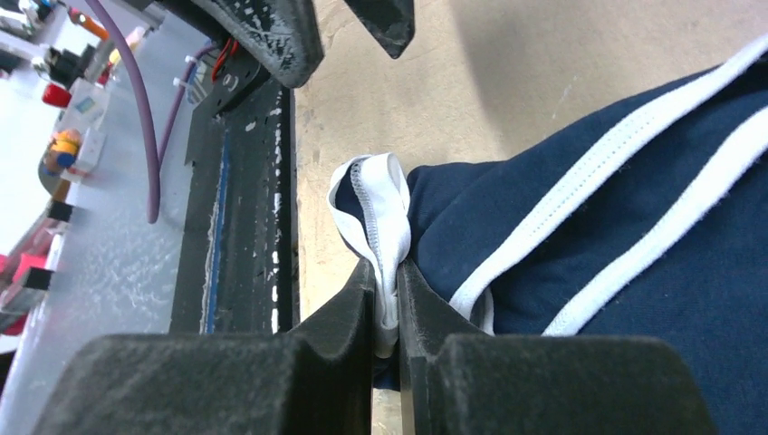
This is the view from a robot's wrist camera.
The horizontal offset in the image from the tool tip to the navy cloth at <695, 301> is 2.7 inches to the right.
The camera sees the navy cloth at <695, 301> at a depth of 3.4 inches.
